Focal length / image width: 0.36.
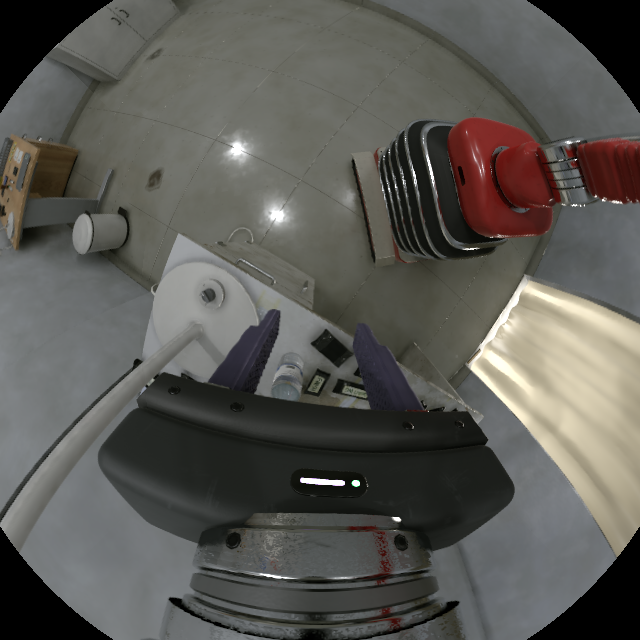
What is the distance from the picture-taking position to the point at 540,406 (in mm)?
791

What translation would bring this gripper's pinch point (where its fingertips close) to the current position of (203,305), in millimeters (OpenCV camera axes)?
(-274, -42, 288)

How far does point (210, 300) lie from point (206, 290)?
0.081ft

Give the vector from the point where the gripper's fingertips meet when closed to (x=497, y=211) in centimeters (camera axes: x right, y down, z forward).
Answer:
(41.3, -25.9, 16.9)

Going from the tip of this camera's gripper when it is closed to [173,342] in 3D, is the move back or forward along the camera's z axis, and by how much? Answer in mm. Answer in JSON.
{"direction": "forward", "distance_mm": 195}

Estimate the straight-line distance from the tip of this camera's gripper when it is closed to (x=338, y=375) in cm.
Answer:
42.3

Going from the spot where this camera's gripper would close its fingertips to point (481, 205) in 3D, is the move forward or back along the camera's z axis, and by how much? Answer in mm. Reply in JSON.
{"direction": "forward", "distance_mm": 180}

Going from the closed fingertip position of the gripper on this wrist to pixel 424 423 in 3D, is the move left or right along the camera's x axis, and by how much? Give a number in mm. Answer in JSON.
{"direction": "right", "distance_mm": 41}

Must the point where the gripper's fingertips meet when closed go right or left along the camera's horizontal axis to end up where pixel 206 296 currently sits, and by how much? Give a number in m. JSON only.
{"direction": "left", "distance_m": 0.249}

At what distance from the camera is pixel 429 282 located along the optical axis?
1.27 meters

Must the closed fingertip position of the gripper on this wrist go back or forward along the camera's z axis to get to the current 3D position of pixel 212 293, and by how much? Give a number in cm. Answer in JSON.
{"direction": "forward", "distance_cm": 26.6}

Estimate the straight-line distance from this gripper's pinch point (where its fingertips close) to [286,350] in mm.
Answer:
384

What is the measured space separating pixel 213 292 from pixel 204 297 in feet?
0.08

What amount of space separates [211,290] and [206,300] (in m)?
0.03

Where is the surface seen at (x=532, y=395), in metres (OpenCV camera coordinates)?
(1.233, 0.438, 0.873)

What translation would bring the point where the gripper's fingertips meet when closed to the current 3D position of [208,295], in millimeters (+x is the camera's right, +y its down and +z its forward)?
(-249, -63, 265)

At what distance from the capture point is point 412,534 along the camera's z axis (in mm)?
30

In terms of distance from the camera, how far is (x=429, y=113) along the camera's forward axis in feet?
2.95

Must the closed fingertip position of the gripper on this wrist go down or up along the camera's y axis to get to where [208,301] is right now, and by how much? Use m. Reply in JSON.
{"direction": "up", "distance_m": 0.049}

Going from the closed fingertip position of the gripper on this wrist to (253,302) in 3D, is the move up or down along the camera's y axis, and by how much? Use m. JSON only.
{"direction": "up", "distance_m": 0.049}
